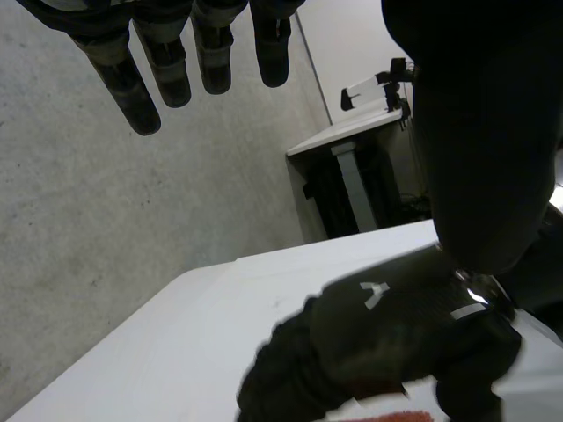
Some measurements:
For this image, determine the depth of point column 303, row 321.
20.2 centimeters
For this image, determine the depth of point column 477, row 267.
12.9 centimeters
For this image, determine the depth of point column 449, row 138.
11.5 centimeters
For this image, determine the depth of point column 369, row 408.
30.9 centimeters
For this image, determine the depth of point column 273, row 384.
18.4 centimeters
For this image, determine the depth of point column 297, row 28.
193.7 centimeters
